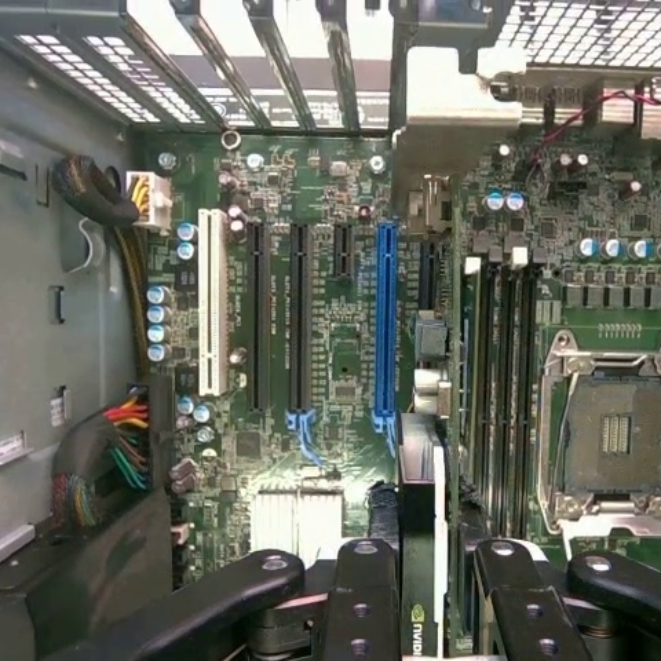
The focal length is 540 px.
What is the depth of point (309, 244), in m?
0.259
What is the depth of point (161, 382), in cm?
25.3
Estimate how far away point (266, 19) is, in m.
0.152
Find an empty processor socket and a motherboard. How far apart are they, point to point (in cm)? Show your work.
Empty processor socket: at (616, 435), depth ≈ 26.9 cm
Motherboard: at (342, 384), depth ≈ 26.5 cm
Difference across the image ≈ 13.8 cm
Depth difference = 26.9 - 26.5 = 0.4 cm
Distance = √(difference across the image² + depth difference²) = √(13.8² + 0.4²) = 13.8 cm
